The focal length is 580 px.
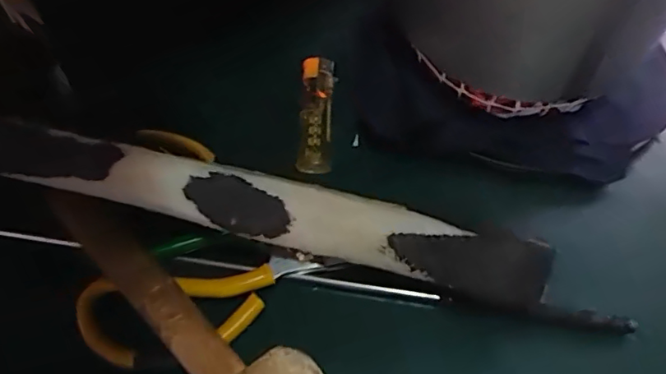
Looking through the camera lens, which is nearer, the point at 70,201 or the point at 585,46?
the point at 70,201

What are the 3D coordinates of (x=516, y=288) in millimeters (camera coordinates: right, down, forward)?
(90, 50, 285)

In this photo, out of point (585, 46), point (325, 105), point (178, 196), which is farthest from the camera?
point (325, 105)

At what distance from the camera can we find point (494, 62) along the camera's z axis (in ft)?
1.121

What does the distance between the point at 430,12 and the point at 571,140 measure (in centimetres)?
11.6

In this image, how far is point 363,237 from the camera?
0.282m

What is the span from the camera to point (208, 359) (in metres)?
0.254

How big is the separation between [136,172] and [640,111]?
307mm

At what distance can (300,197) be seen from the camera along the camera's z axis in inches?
11.12

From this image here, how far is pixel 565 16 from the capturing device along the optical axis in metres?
0.332

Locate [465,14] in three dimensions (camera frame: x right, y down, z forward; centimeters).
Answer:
(7.8, -10.2, 34.9)

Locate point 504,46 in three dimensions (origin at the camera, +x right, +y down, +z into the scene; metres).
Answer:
(0.099, -0.081, 0.341)

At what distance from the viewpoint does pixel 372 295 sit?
314mm

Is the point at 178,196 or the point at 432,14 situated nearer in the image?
the point at 178,196

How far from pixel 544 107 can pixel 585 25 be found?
0.050 meters

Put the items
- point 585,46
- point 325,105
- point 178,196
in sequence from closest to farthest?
point 178,196
point 585,46
point 325,105

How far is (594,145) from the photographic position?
359mm

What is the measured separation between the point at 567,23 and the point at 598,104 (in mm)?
67

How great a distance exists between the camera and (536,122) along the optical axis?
1.184 feet

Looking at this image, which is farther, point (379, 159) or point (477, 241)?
point (379, 159)

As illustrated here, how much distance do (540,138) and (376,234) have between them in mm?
139

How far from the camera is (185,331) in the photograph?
0.259 metres

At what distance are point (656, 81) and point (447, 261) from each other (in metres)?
0.214
